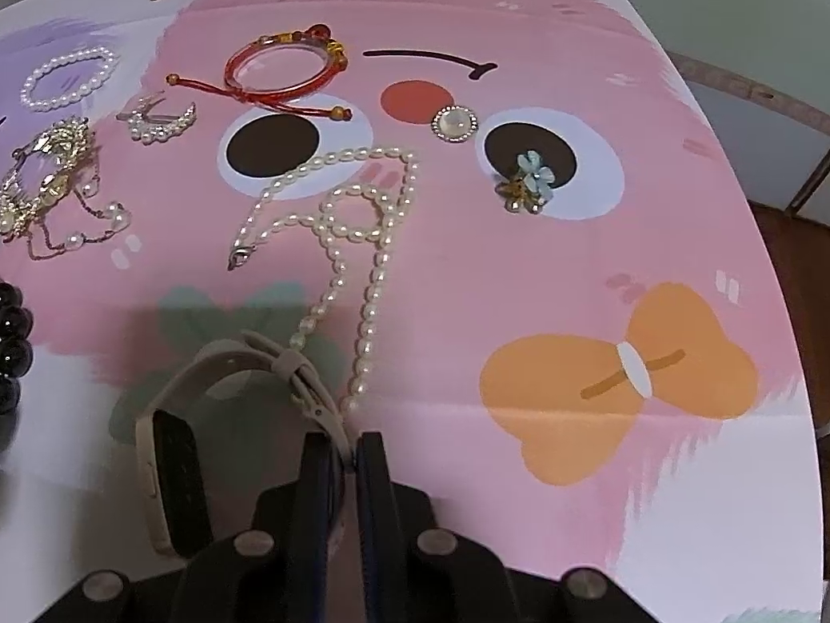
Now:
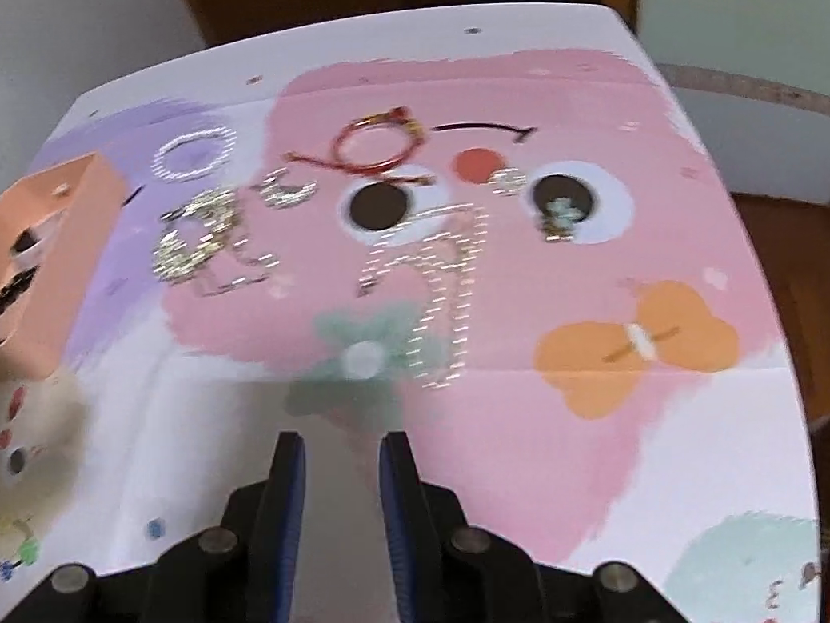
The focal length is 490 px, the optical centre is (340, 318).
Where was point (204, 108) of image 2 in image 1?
[95, 27]
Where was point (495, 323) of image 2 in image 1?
[424, 325]
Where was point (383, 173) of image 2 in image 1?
[286, 102]
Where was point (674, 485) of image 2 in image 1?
[663, 581]
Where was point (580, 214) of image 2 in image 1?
[554, 178]
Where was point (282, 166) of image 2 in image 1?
[160, 91]
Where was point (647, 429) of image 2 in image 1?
[635, 502]
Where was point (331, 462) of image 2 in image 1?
hidden
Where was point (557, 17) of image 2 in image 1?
out of view
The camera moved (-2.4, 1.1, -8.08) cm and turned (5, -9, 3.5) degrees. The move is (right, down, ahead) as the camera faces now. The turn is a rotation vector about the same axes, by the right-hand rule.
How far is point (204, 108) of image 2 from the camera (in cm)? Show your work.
Match in image 1: (95, 27)
Lens distortion: too large to triangulate
Depth by eye ~ 42.2 cm
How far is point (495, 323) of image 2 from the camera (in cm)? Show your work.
Match in image 1: (424, 325)
Lens distortion: small
Without the rotation = (424, 325) rotated by (-5, 9, -3.5) degrees = (508, 361)
Parallax in y = 361 - 323 = 38 px
Pixels from centre = 361 - 318 = 43 px
Depth = (focal length * move down - pixels from centre * move ahead) / parallax = (490 * 1.1 - 43 * (-8.08)) / 38 = (539 - (-347.44)) / 38 = 886.44 / 38 = 23.3 cm
